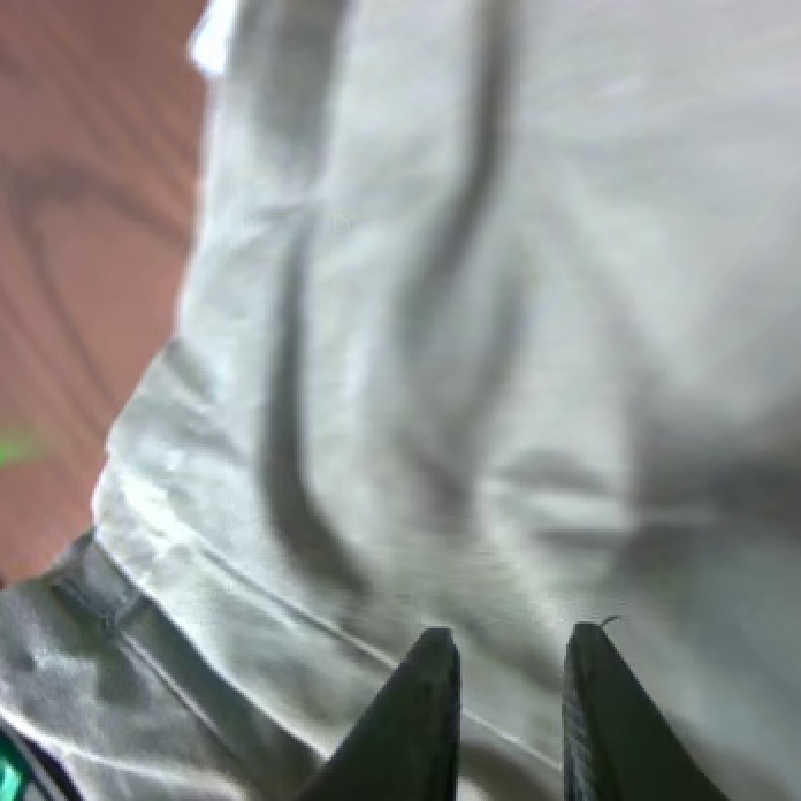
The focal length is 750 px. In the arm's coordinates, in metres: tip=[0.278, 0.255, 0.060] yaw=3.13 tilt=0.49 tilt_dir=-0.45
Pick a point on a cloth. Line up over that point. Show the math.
Cloth: at (716, 332)
Spot straight below the gripper: (653, 520)
Gap right in the picture ≈ 0.010 m
Gap up in the picture ≈ 0.038 m
Picture right, in the arm's axes = (cos(yaw), sin(yaw)) = (cos(3.13), sin(3.13)) = (-1.000, 0.012)
Picture up, in the arm's axes = (-sin(yaw), cos(yaw)) = (-0.012, -1.000)
Move = gap right * picture right + gap up * picture up = 0.010 * (-1.000, 0.012) + 0.038 * (-0.012, -1.000) = (-0.010, -0.038) m
Goal = tip + move = (0.278, 0.255) + (-0.010, -0.038) = (0.268, 0.217) m
Length of the move = sqrt((-0.010)^2 + (-0.038)^2) = 0.039 m
Lined up already (within 0.02 m)? 0.039 >= 0.02, so no
